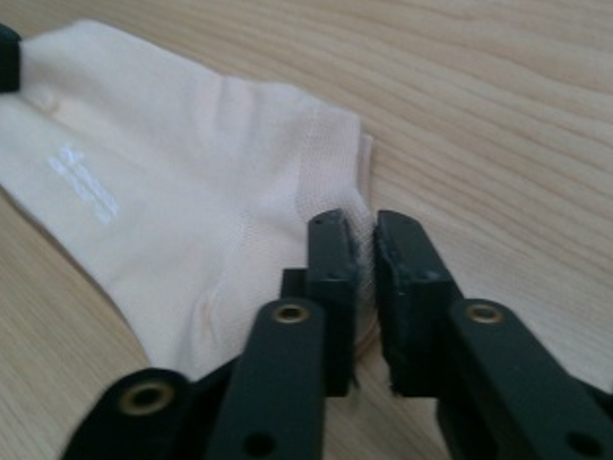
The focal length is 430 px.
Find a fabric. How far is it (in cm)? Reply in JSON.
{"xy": [173, 164], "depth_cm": 14.0}
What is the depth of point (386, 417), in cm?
10.6
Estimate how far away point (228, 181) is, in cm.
12.4
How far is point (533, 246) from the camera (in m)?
0.121
